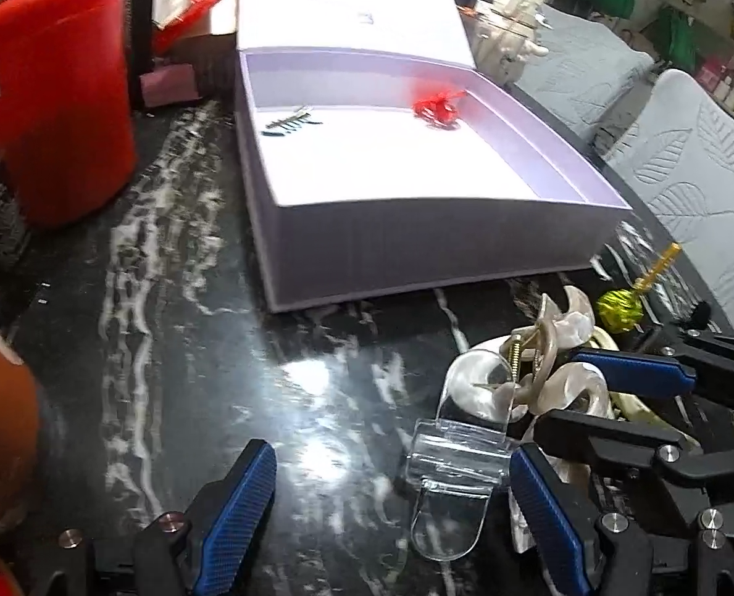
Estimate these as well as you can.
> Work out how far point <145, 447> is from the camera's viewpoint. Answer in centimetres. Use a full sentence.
In camera coordinates, point <145, 447> has a depth of 11.9 centimetres.
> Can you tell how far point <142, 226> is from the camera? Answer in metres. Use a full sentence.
From the viewpoint of this photo, point <142, 226> is 0.189 metres away.
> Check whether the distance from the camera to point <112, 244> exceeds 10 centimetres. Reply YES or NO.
YES
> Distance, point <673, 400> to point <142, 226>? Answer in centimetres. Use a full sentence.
The real-world distance between point <673, 400> and point <142, 226> is approximately 34.6 centimetres.
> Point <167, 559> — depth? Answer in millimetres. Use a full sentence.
From where the picture was taken, point <167, 559> is about 54 millimetres away.
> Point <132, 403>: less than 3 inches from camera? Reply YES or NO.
NO
